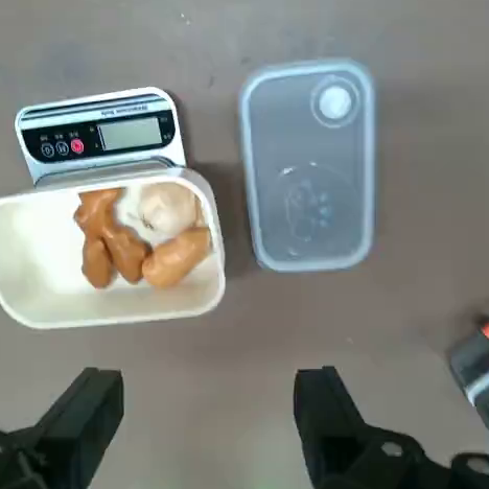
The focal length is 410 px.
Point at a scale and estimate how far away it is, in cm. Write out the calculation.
Position in the image: (125, 127)
Edges: (20, 145), (178, 125)
Apparent span = √((178 − 20)² + (145 − 125)²) = 159 px
Physical span ≈ 14.7 cm
Distance = focal length × physical span / apparent span = 410 × 14.7 / 159 = 37.9 cm
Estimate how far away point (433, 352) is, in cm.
44.4
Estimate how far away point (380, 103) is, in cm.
34.0
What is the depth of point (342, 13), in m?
0.314
